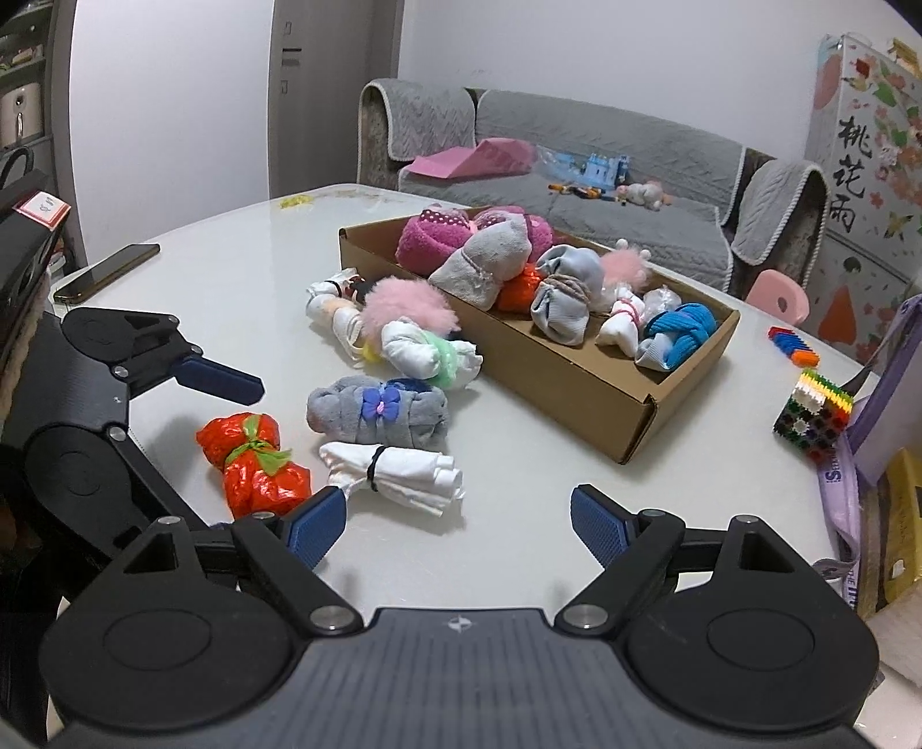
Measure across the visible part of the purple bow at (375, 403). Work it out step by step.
Real size ≈ 1.9 cm
Endpoints: (362, 403), (399, 403)
Size in pixels = 399 - 362 = 37 px
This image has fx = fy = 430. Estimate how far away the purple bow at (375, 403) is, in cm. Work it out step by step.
Distance = focal length · real size / size in pixels = 430 · 1.9 / 37 = 22.1 cm
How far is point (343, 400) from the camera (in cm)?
20.9
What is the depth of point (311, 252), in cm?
46.4
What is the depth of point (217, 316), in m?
0.334
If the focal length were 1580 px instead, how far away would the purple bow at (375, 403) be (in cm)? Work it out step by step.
Distance = focal length · real size / size in pixels = 1580 · 1.9 / 37 = 81.1 cm
